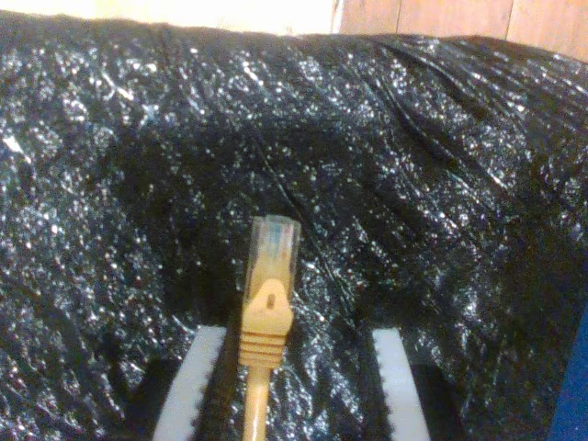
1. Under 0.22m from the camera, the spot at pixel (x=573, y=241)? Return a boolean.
true
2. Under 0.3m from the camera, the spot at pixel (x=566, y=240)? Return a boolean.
true
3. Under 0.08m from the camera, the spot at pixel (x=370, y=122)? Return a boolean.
false
